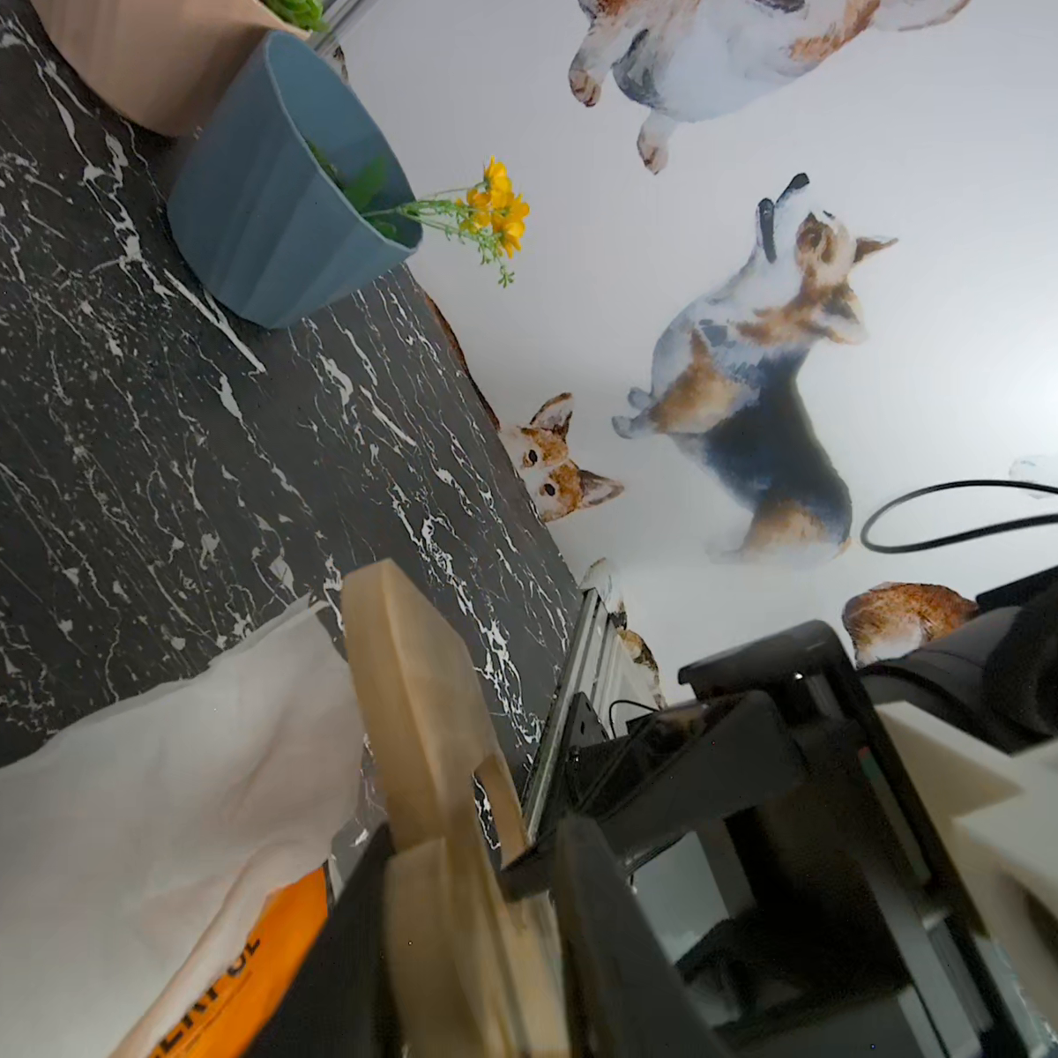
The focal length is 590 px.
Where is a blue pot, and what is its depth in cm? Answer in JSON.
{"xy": [278, 244], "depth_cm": 35.2}
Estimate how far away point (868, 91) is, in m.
0.57
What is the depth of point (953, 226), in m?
0.58
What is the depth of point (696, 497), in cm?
74.4
